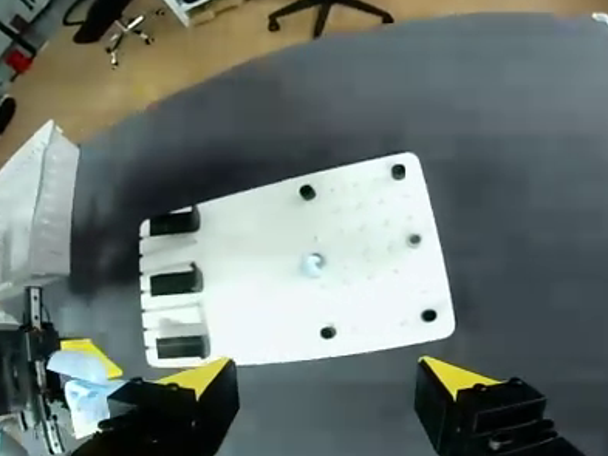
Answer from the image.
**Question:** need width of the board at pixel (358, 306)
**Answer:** 15.8 cm

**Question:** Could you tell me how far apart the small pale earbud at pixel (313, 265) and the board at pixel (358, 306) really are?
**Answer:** 4.9 cm

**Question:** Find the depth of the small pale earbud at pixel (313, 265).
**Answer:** 26.5 cm

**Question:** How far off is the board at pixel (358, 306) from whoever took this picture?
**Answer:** 25.8 cm

